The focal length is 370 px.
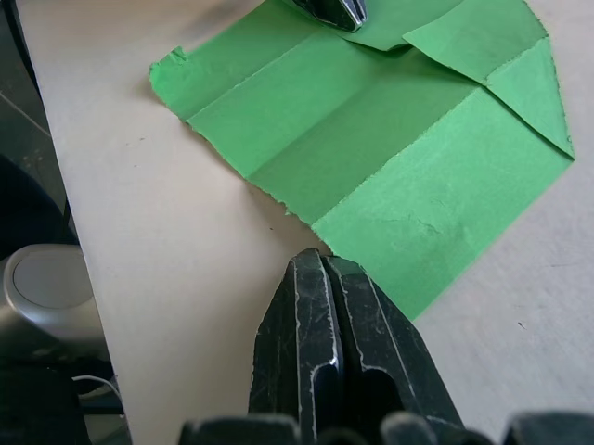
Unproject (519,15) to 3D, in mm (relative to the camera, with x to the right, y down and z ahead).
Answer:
(83, -76, 133)

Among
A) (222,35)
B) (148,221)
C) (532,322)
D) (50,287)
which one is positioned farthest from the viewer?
(50,287)

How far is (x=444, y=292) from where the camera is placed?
3.93 inches

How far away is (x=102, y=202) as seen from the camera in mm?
130

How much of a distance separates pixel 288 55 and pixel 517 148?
94 millimetres

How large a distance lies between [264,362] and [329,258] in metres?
0.029

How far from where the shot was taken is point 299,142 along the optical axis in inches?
5.02

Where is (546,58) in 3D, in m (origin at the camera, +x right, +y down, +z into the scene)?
(0.088, -0.057, 0.126)

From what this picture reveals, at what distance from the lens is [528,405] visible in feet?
0.275

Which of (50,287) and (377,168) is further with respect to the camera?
(50,287)

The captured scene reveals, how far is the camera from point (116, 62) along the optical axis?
16.9 cm

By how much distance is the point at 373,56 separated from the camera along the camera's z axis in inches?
5.60

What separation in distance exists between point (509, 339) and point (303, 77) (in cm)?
11.3

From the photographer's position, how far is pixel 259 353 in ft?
0.216

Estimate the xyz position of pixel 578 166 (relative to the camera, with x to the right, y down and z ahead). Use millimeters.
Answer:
(88, -17, 111)

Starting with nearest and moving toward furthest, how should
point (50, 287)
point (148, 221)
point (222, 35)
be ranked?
point (148, 221), point (222, 35), point (50, 287)

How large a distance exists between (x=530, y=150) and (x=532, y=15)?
0.060 m

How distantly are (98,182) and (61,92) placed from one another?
2.50 inches

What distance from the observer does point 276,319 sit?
2.70 inches

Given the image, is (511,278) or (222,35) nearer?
(511,278)

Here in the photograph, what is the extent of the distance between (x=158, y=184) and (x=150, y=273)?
0.035m

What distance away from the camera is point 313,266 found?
7.9 centimetres

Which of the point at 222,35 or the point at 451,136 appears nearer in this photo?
the point at 451,136
